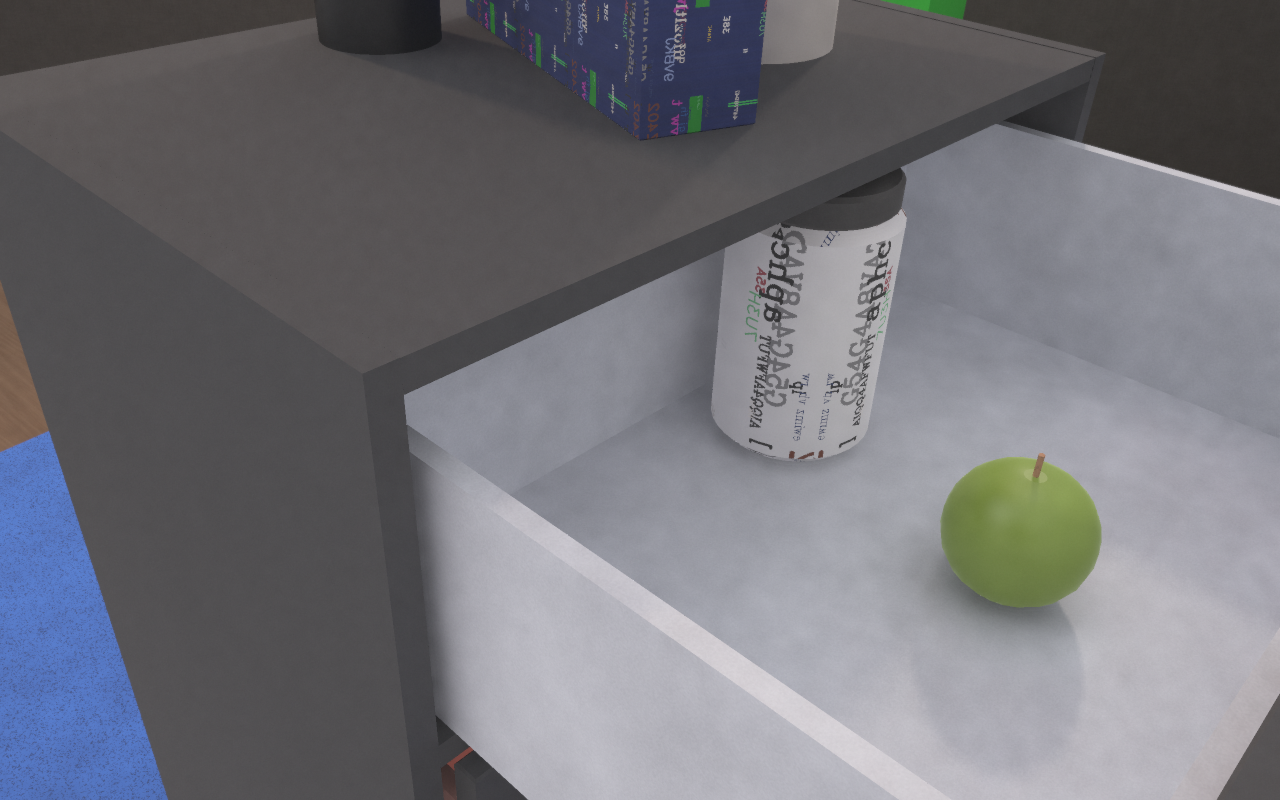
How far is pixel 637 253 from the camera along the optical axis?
349mm

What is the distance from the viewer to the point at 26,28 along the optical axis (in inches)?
124.57

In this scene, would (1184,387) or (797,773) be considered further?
(1184,387)

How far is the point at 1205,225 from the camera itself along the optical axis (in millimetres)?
537

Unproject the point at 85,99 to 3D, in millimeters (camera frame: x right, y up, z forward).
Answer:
(-230, 124, 450)

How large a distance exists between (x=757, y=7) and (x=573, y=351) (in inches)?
6.40

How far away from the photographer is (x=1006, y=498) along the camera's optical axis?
0.416 meters

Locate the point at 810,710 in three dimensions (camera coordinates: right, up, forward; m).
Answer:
(0.039, -0.071, 0.249)

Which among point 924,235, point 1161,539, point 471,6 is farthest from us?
point 924,235

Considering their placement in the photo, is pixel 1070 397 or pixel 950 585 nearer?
pixel 950 585

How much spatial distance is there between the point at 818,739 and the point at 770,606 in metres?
0.196

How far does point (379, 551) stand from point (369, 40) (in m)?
0.293

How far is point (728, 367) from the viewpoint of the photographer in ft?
1.668

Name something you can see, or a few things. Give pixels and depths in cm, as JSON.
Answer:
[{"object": "jar", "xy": [808, 324], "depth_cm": 47.2}]

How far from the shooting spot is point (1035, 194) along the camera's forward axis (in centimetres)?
59.2

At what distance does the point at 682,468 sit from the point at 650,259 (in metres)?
0.177

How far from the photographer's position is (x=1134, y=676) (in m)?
0.414

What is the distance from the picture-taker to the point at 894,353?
608 millimetres
